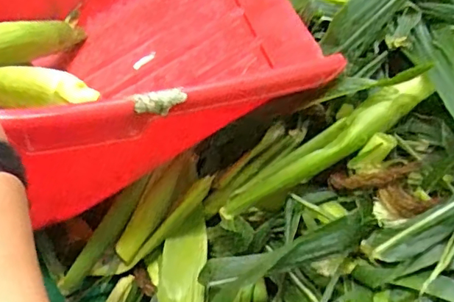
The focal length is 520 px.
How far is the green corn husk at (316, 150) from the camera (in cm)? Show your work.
Opposite edges: (228, 219), (427, 78)
Real size ≈ 22.0 cm
Size in the image = √((427 − 228)² + (219 − 78)²) = 244 px
Depth = focal length × real size / size in the image = 520 × 22.0 / 244 = 46.9 cm
